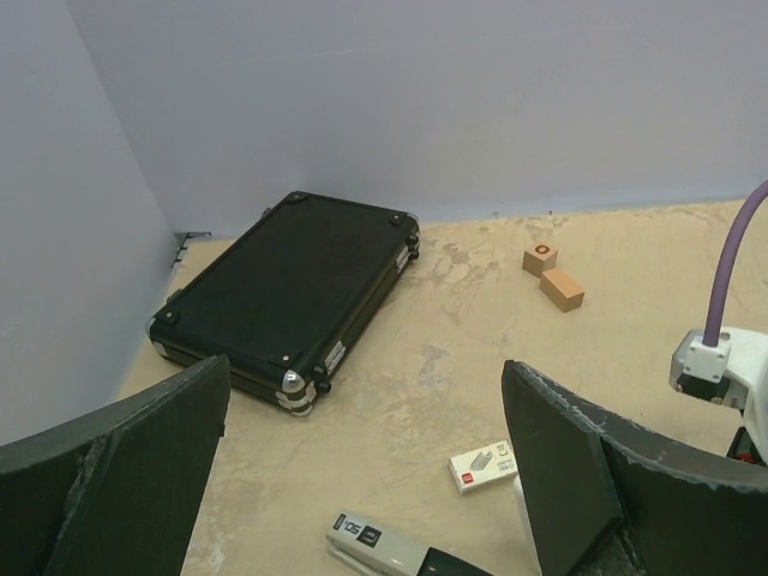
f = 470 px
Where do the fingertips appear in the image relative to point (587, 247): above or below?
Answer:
below
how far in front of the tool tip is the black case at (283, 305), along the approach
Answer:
0.246 m
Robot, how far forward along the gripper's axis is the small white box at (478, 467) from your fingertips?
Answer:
0.074 m
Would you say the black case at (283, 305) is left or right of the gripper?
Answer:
left
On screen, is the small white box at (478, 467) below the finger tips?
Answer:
yes
